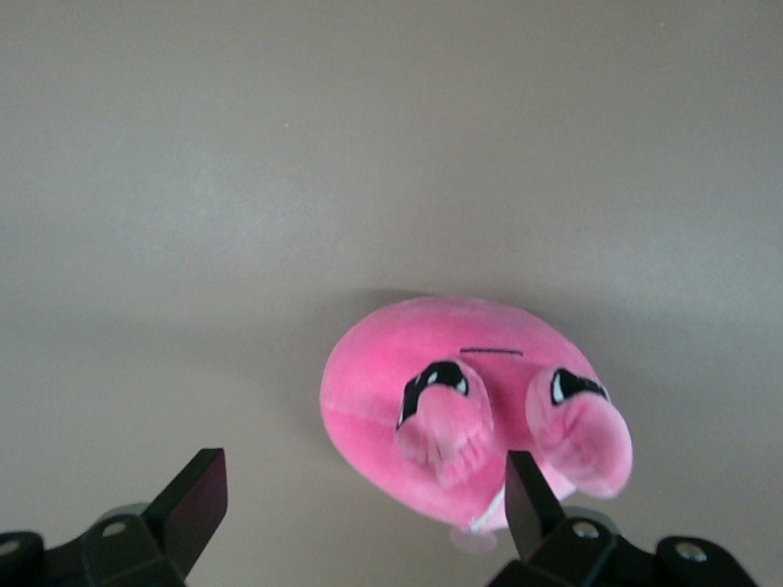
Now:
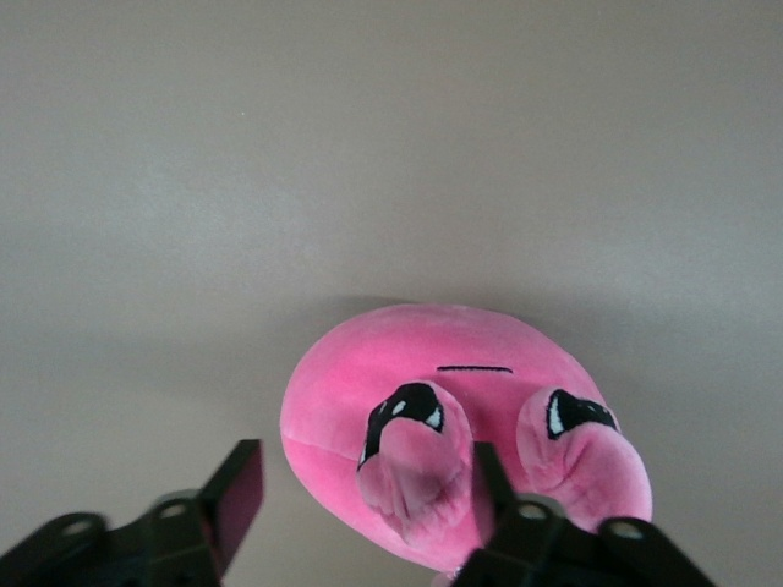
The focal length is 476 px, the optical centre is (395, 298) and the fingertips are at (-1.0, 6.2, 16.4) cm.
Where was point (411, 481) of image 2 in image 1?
[444, 432]
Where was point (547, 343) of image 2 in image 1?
[552, 332]
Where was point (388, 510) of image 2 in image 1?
[422, 459]
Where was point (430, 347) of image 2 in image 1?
[454, 333]
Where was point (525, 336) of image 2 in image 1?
[534, 326]
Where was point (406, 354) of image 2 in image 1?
[434, 337]
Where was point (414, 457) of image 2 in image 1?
[446, 414]
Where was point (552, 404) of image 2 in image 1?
[555, 379]
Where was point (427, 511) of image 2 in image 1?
[457, 456]
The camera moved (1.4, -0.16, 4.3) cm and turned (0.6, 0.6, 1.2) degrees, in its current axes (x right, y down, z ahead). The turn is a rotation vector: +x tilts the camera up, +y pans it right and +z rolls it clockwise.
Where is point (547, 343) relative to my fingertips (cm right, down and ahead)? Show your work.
Match in image 1: (552, 332)
Lens distortion: small
Without the rotation = (552, 332) rotated by (-0.6, -0.6, -1.2) degrees = (547, 334)
Parallax in y = 334 − 343 = -9 px, too small to triangulate
Estimated depth ≈ 23.7 cm
Right of the camera = (x − centre x) × depth ÷ focal length = (547 − 395) × 23.7 ÷ 476 = 7.6 cm
Down from the camera = (y − centre y) × depth ÷ focal length = (343 − 298) × 23.7 ÷ 476 = 2.2 cm
Offset = (right, down, depth) − fingertips = (7.6, 2.2, 23.7) − (-1.0, 6.2, 16.4) = (8.6, -4.0, 7.3) cm
Between the fingers? no
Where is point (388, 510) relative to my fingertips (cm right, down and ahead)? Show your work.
Match in image 1: (422, 459)
Lens distortion: small
Without the rotation = (422, 459) rotated by (-0.6, -0.6, -1.2) degrees = (421, 464)
Parallax in y = 464 − 510 = -46 px
Pixels from centre = 464 − 298 = 166 px
Depth = (focal length × move down − pixels from centre × move ahead) ÷ parallax = (476 × (-0.16) − 166 × 4.3) ÷ (-46) = (-76.16 − 713.8) ÷ (-46) = -789.96 ÷ (-46) = 17.2 cm
Right of the camera = (x − centre x) × depth ÷ focal length = (388 − 395) × 17.2 ÷ 476 = -0.3 cm
Down from the camera = (y − centre y) × depth ÷ focal length = (510 − 298) × 17.2 ÷ 476 = 7.7 cm
Offset = (right, down, depth) − fingertips = (-0.3, 7.7, 17.2) − (-1.0, 6.2, 16.4) = (0.7, 1.5, 0.8) cm
Between the fingers? maybe
